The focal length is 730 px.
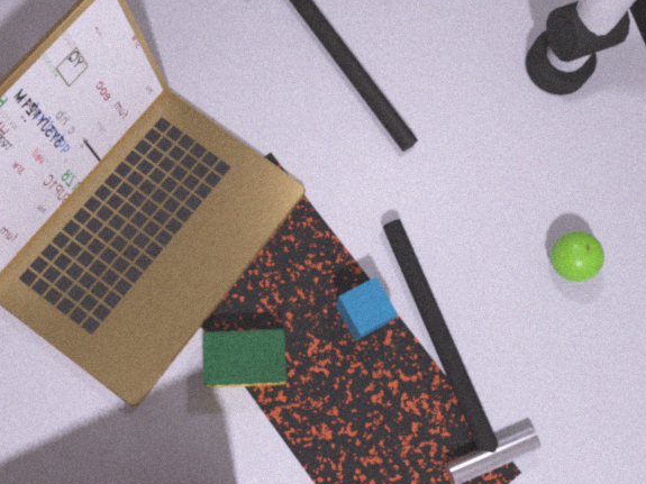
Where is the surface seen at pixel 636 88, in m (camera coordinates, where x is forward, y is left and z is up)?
(1.006, -0.428, 0.210)

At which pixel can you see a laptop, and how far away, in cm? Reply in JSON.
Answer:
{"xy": [107, 199], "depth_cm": 89.1}

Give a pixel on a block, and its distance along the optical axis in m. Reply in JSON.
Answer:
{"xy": [365, 308], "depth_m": 0.841}

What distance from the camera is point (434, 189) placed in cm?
94.2

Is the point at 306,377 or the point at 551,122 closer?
the point at 306,377

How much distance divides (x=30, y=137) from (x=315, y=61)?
385mm

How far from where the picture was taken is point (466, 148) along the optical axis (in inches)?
37.84

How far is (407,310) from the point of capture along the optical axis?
0.896 metres

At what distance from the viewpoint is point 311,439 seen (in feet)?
2.775

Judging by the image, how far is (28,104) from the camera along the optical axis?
0.748 m

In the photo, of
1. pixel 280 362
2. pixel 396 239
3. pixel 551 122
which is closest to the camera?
pixel 280 362

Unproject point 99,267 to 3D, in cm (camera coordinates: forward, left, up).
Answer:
(86.7, 26.6, -3.1)

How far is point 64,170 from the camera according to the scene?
2.783ft

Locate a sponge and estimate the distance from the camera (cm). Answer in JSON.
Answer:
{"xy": [244, 358], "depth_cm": 82.8}

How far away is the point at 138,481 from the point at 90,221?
309 millimetres

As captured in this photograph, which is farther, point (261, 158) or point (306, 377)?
point (261, 158)

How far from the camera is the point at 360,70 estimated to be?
3.121ft

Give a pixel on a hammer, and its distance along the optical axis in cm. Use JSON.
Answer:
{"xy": [456, 374], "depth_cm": 85.5}

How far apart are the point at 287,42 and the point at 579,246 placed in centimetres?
46.0

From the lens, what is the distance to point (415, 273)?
2.897ft

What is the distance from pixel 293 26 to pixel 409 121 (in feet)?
0.671
